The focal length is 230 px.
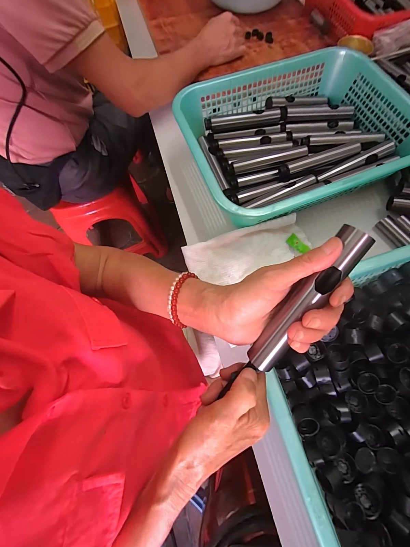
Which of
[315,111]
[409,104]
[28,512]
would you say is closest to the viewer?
[28,512]

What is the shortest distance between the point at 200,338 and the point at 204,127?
1.438 ft

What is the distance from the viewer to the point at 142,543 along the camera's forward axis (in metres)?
0.191

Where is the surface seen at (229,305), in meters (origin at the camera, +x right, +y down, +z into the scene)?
(0.021, 0.025, 0.189)

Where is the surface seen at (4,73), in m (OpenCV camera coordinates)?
(-0.333, -0.337, 0.402)

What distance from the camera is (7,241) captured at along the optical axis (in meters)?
0.191

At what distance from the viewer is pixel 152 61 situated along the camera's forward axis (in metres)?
0.469

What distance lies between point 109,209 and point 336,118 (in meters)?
0.723

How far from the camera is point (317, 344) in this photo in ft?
0.950

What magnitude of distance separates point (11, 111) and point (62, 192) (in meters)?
0.203

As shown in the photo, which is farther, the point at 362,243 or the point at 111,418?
the point at 111,418

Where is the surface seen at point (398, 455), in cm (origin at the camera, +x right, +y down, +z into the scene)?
(22.9, 21.3, 26.5)

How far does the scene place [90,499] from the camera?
0.174 m

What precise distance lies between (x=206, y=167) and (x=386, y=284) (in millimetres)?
302

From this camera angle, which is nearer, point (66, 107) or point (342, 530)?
point (342, 530)

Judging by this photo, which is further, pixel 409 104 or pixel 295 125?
pixel 295 125

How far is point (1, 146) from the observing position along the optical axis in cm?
54.2

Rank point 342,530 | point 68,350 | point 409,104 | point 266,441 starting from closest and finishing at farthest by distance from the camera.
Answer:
point 68,350 → point 342,530 → point 266,441 → point 409,104

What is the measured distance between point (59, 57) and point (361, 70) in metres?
0.554

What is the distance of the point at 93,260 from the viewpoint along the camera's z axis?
0.292 m

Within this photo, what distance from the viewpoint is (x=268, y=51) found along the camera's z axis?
606mm

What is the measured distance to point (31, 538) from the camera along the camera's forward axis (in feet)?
0.471

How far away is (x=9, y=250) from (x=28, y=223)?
0.094 feet
